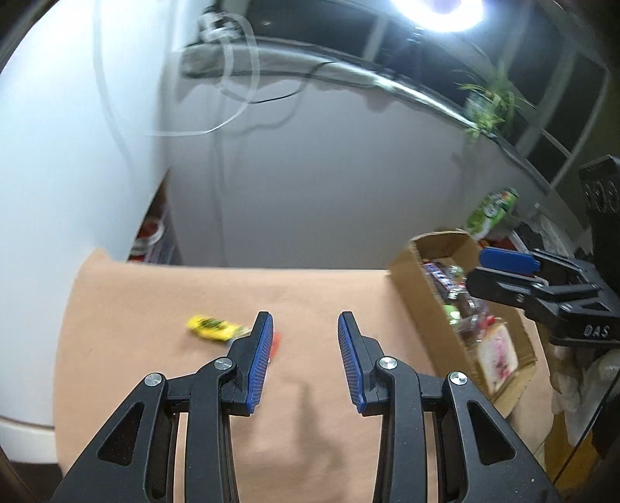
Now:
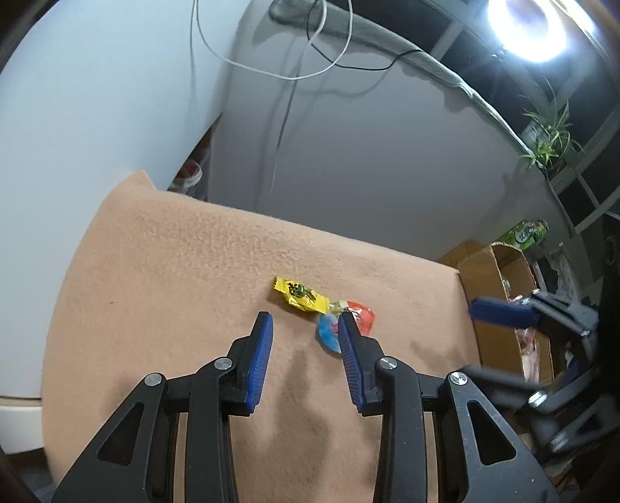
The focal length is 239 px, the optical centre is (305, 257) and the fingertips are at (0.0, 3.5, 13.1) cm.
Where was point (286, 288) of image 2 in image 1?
[197, 324]
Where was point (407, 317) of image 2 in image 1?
[326, 332]
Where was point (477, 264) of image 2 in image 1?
[403, 262]
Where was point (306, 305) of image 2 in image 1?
[213, 335]
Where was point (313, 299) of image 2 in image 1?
[221, 328]
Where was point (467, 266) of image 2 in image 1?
[396, 266]
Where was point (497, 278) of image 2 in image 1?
[421, 274]
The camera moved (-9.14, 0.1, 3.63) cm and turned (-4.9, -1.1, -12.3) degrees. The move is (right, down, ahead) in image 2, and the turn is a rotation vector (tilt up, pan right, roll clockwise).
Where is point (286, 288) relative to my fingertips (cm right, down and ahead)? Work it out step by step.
Same point in image 1: (197, 324)
Lens distortion: too large to triangulate
Depth by eye ≈ 17.1 cm
Right of the camera = (x − centre x) × depth / focal length = (286 − 305) × 17.1 / 239 = -1.4 cm
Down from the camera = (y − centre y) × depth / focal length = (288 − 257) × 17.1 / 239 = 2.2 cm
Offset = (right, down, depth) − fingertips = (-1.4, 2.2, 17.1) − (0.0, 3.5, 13.1) = (-1.4, -1.3, 4.0) cm
Is that point where the fingertips would close? no
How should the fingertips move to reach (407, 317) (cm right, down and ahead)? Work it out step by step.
Same point in image 1: (326, 332)
Lens distortion: too large to triangulate
Depth by eye ≈ 21.5 cm
Right of the camera ≈ 10.1 cm
Down from the camera ≈ 5.9 cm
Offset = (right, down, depth) − fingertips = (10.1, 5.9, 21.5) − (0.0, 3.5, 13.1) = (10.1, 2.4, 8.4) cm
Is that point where the fingertips would close? no
